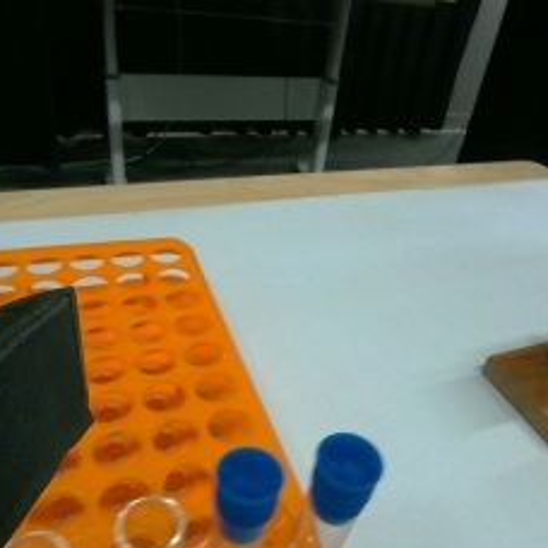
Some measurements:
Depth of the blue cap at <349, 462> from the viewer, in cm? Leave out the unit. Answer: 12.5
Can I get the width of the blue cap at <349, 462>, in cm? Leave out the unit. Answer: 1.4
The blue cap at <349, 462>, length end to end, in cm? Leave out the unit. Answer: 2.0
